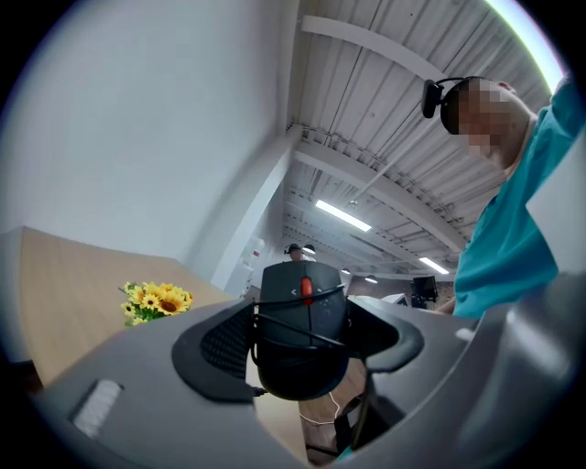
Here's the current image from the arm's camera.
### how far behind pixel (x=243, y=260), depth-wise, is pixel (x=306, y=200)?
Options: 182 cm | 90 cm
182 cm

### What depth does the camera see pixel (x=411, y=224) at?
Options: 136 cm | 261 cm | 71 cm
261 cm

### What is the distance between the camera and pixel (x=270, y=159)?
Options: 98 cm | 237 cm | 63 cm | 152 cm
152 cm

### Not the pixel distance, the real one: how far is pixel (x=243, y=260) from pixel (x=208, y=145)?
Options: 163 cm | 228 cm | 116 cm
163 cm

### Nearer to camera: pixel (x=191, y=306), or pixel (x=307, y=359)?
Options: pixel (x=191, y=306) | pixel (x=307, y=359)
pixel (x=307, y=359)

